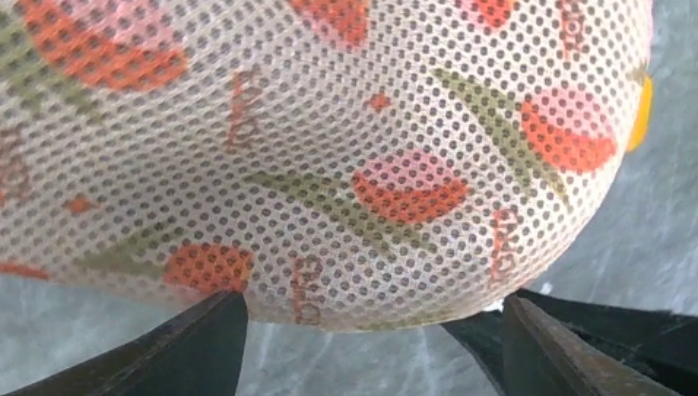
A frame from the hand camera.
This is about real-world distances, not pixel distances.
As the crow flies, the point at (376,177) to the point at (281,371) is 12.7cm.
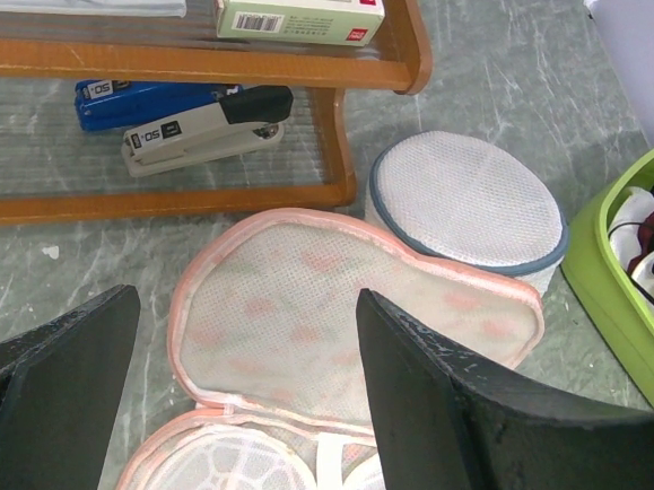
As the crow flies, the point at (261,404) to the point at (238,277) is 11.8cm.
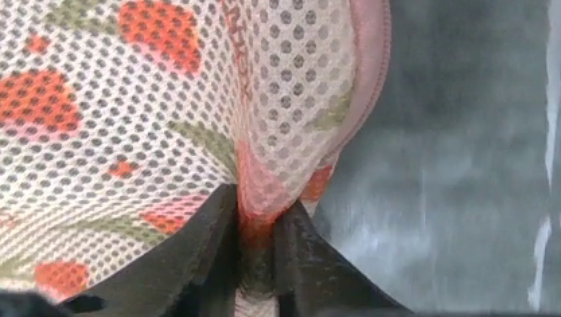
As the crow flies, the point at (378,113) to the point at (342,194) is 2.8cm.
